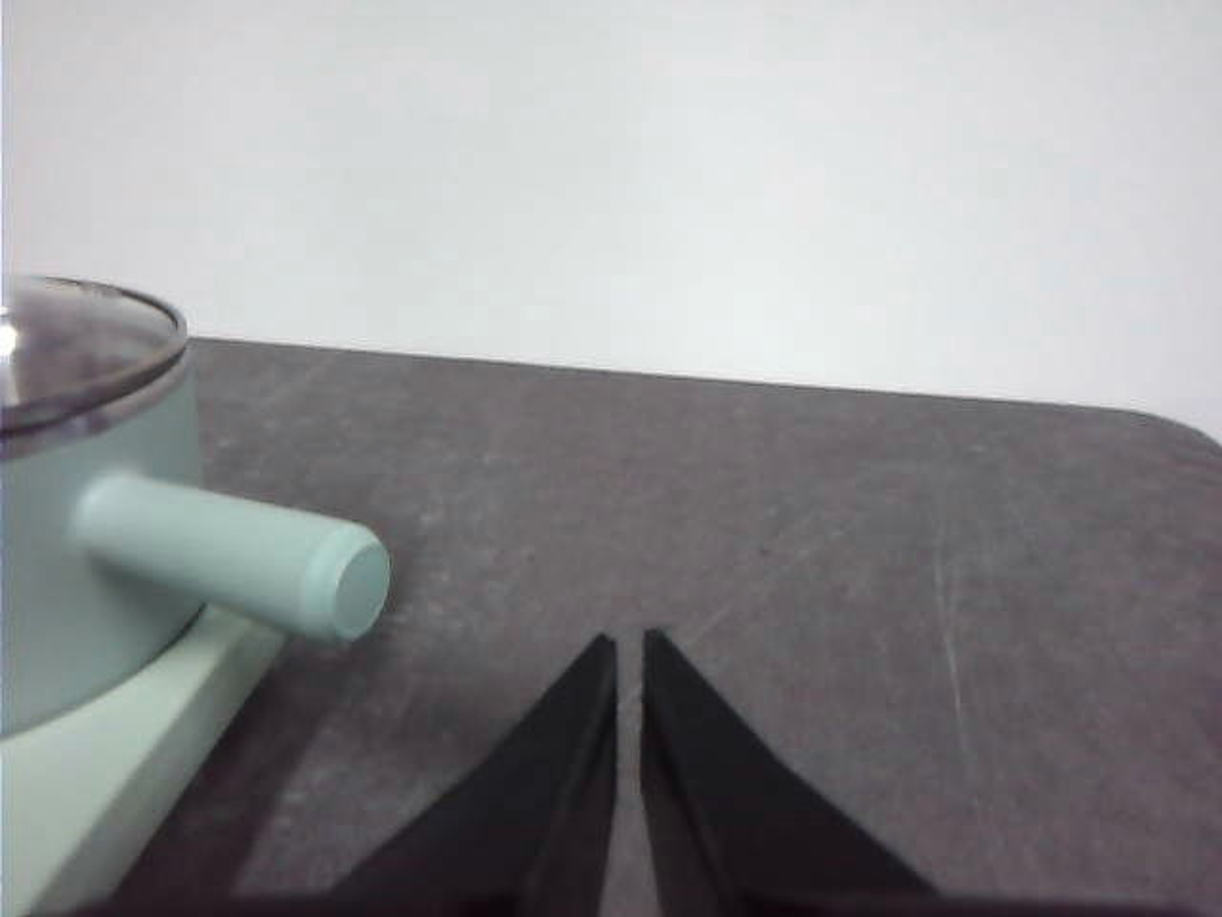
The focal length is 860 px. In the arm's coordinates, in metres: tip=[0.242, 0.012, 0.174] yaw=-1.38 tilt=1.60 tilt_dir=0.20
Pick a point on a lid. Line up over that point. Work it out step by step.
Lid: at (83, 342)
Going straight down, the gripper lands: below the image
Error right in the image ~ -0.187 m
Error up in the image ~ 0.186 m
Image right, in the arm's axes = (cos(yaw), sin(yaw)) = (cos(-1.38), sin(-1.38)) = (0.190, -0.982)
Image up, in the arm's axes = (-sin(yaw), cos(yaw)) = (0.982, 0.190)
Move = error right * image right + error up * image up = -0.187 * (0.190, -0.982) + 0.186 * (0.982, 0.190) = (0.147, 0.219) m
Target = tip + move = (0.242, 0.012) + (0.147, 0.219) = (0.389, 0.231) m
Distance to move = sqrt(0.147**2 + 0.219**2) = 0.264 m
Lined up before the move (within 0.02 m)? 0.264 >= 0.02, so no
